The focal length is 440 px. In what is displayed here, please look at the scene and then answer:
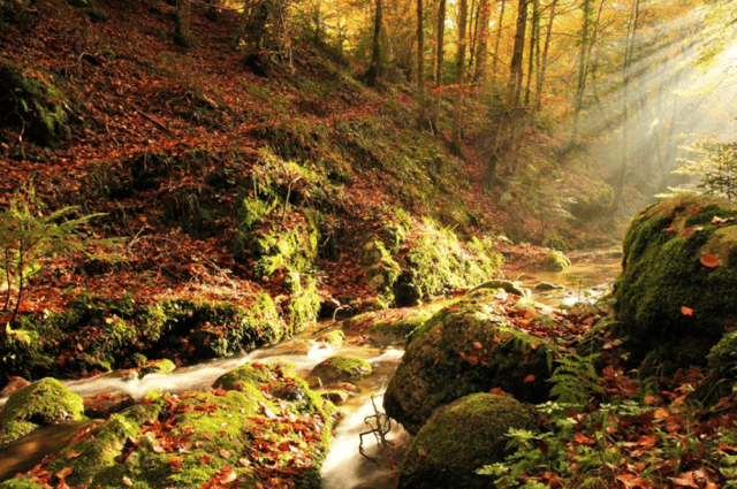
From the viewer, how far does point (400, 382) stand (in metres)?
4.62

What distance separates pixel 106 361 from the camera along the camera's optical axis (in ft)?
20.0

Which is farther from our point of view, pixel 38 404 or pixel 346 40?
pixel 346 40

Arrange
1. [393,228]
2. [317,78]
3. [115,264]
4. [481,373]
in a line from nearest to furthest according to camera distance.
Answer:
[481,373] < [115,264] < [393,228] < [317,78]

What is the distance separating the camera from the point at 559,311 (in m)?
5.25

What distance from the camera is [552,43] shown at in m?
32.2

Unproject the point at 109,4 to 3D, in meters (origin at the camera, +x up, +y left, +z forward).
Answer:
(8.70, 9.34, 15.78)

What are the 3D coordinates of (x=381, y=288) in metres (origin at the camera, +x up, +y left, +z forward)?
(-1.02, -0.31, 10.17)

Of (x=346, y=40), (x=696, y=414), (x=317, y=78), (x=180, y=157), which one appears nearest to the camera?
(x=696, y=414)

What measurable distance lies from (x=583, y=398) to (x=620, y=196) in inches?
964

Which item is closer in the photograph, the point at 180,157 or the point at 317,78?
the point at 180,157

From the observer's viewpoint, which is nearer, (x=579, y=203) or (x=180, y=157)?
(x=180, y=157)

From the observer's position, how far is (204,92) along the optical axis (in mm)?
12906

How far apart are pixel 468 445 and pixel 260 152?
9.09 m

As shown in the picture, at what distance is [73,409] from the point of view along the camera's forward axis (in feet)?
15.6

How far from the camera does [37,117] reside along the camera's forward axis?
928cm

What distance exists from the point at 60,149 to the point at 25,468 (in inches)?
306

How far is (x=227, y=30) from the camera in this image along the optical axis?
61.9 feet

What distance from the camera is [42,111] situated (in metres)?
9.38

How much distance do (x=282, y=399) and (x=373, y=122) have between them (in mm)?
13757

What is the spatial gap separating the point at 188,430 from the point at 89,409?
6.73ft

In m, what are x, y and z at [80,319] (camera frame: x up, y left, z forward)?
(-1.05, 4.05, 6.13)

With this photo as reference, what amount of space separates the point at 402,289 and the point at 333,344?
3.20 meters
